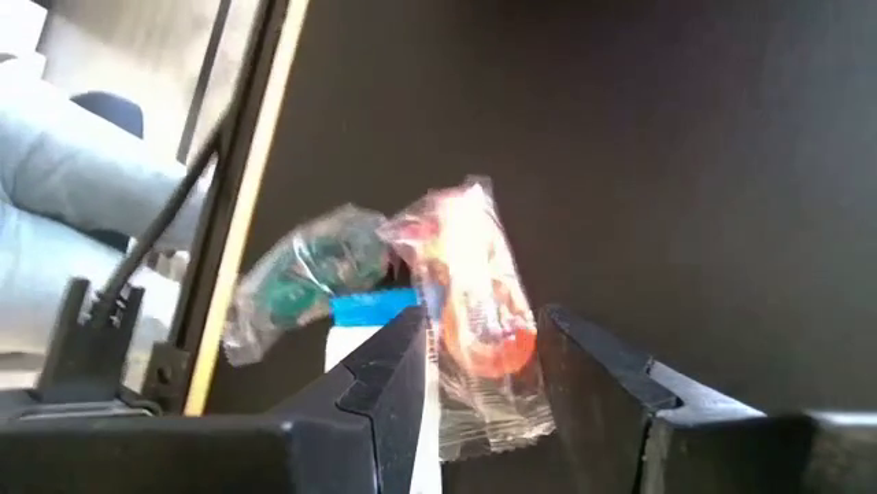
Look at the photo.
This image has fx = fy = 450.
The blue-and-white mini bar's position minus the fingertip position, in camera axes x right, y up, z backward, units of cm: what is it?
(-3.2, 0.1, -1.9)
Tell me the x, y, z offset in cm from the gripper's fingertips to the greenish packet, along camera axes x right, y up, z backward.
(-5.5, 1.0, -2.9)
